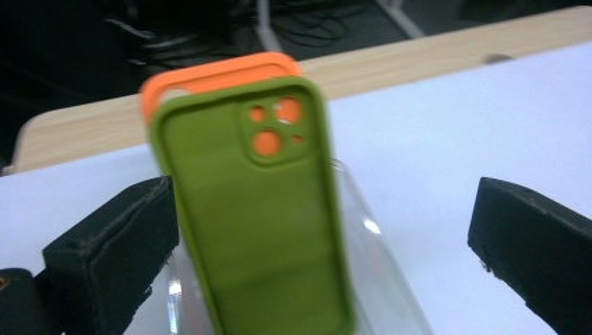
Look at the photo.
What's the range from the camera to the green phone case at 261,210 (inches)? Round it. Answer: That's 6 inches.
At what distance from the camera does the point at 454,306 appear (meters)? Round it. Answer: I'd say 0.19 meters.
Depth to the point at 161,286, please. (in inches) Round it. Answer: Estimated at 8 inches.
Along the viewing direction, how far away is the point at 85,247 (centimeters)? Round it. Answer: About 5 centimeters from the camera.
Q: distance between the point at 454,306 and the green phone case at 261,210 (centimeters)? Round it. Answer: Estimated: 15 centimeters.
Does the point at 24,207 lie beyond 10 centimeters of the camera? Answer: Yep
